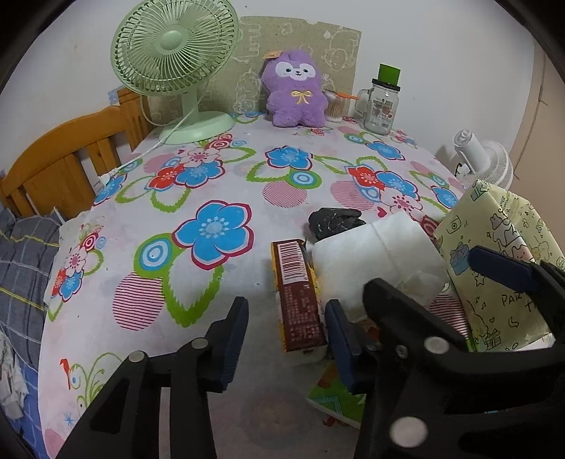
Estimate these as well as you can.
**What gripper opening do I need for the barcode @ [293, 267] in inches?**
0.6 in

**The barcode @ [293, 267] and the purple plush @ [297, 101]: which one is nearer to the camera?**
The barcode

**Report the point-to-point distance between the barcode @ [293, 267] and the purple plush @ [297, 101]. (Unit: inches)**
15.7 in

